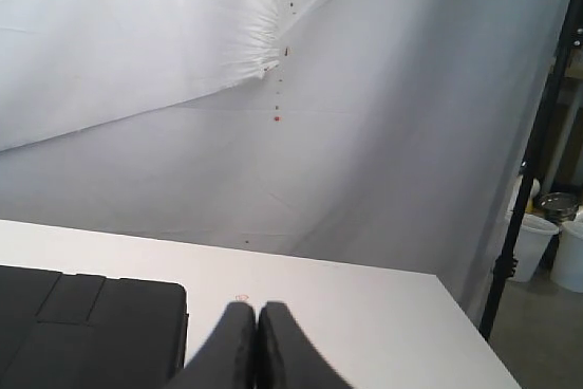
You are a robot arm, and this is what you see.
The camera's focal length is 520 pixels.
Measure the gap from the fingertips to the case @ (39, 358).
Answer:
29.4 cm
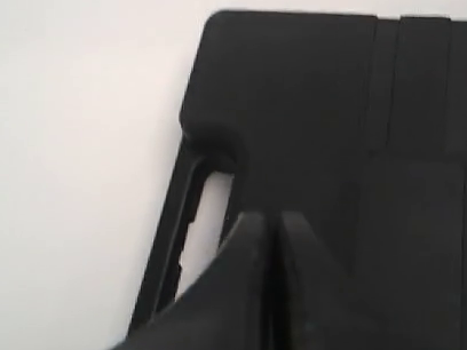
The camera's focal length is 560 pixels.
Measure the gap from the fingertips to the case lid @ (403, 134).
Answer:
17.3 cm
